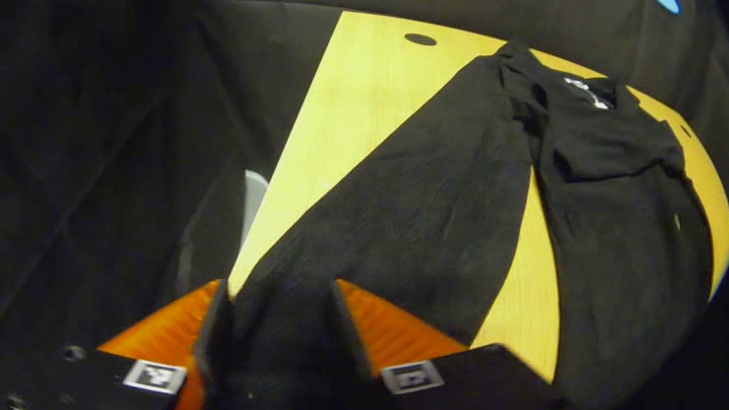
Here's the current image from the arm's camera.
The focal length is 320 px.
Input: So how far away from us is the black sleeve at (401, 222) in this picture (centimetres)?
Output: 17.4 centimetres
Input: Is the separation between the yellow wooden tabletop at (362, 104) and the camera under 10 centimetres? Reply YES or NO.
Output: NO
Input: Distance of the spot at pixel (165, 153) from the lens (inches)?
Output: 19.7 inches
